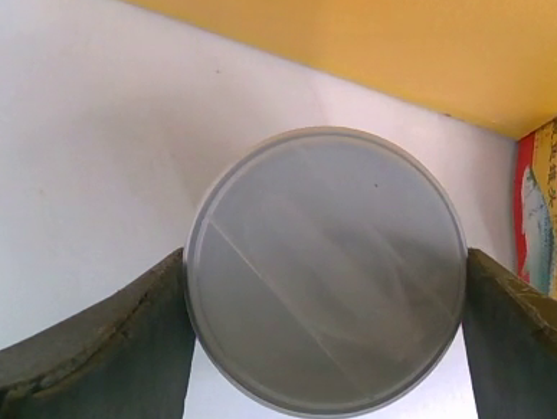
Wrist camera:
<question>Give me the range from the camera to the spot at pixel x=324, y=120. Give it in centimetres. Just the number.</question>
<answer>24.2</answer>
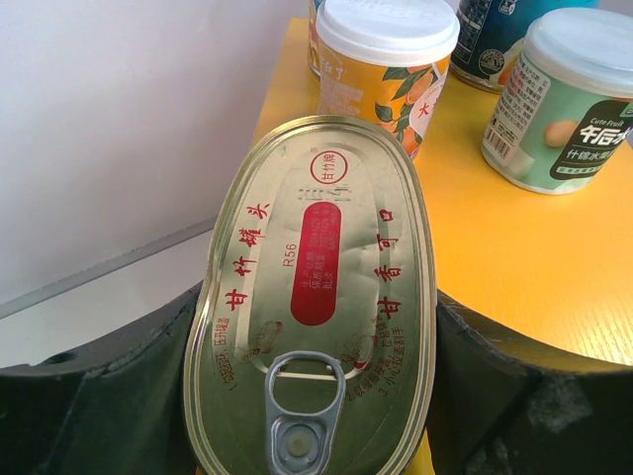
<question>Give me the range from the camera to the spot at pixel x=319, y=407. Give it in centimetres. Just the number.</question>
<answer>9.3</answer>
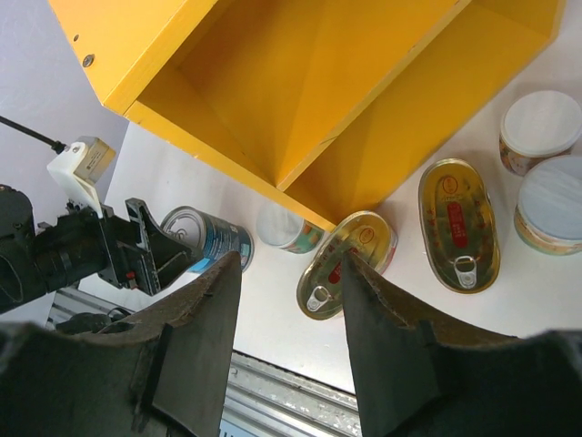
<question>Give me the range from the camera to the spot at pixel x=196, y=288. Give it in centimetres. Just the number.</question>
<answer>10.2</answer>
